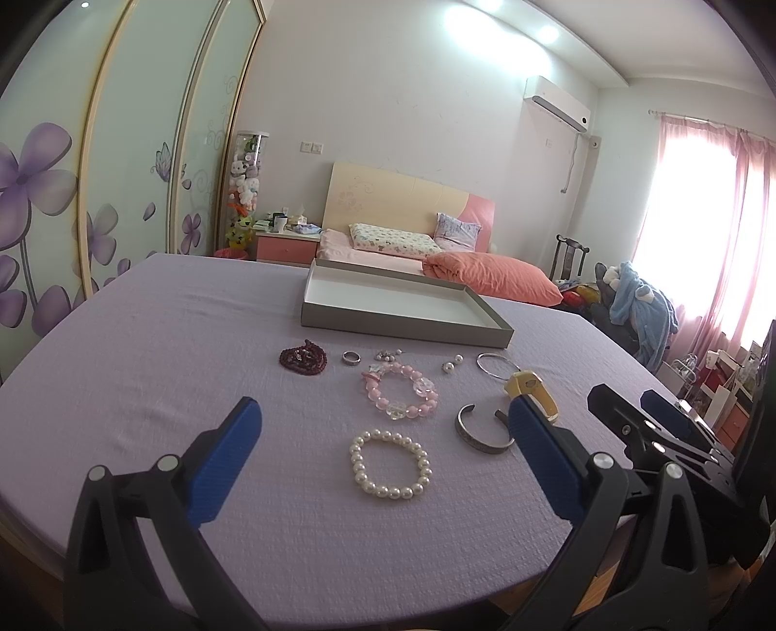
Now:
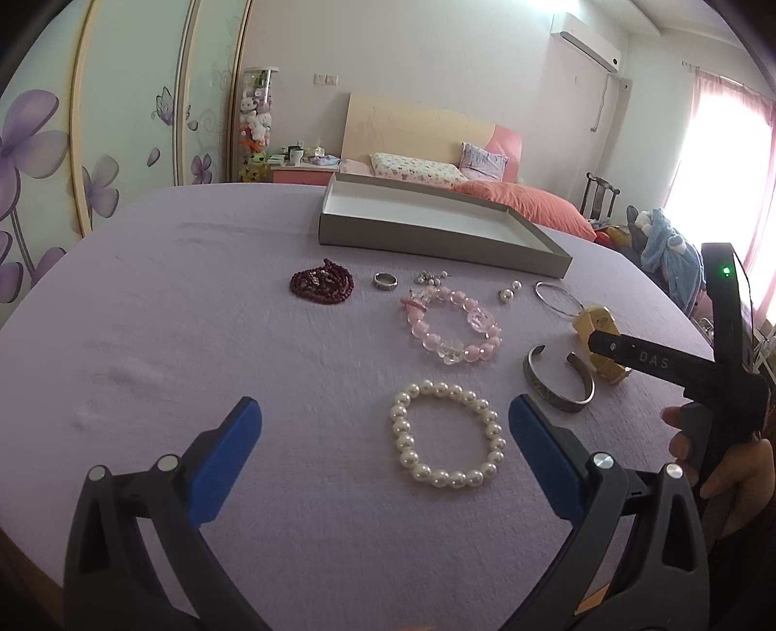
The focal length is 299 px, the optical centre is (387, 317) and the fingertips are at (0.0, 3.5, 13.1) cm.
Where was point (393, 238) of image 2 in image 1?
[360, 323]
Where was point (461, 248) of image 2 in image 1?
[416, 330]
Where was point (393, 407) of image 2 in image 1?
[351, 446]
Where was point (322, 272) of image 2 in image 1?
[303, 350]
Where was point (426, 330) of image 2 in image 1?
[378, 395]
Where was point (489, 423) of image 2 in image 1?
[420, 459]
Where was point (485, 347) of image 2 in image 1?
[423, 407]
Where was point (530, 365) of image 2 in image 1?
[459, 421]
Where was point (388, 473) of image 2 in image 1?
[348, 486]
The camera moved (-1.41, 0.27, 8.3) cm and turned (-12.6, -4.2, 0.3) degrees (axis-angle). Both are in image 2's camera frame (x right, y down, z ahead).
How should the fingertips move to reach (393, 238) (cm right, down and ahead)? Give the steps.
In image 1: (360, 323)
Lens distortion: too large to triangulate
Estimated depth ≈ 30.4 cm
Right of the camera ≈ 0.6 cm
Down from the camera ≈ -8.2 cm
Offset = (right, down, depth) - fingertips = (0.6, -8.2, 30.4) - (0.0, 3.5, 13.1) = (0.6, -11.7, 17.3) cm
Would closing now pinch that exact spot? no
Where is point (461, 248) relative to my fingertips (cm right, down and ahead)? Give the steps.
In image 1: (416, 330)
Lens distortion: too large to triangulate
Estimated depth ≈ 31.8 cm
Right of the camera ≈ 8.3 cm
Down from the camera ≈ -7.6 cm
Offset = (right, down, depth) - fingertips = (8.3, -7.6, 31.8) - (0.0, 3.5, 13.1) = (8.3, -11.1, 18.7) cm
Would closing now pinch that exact spot? no
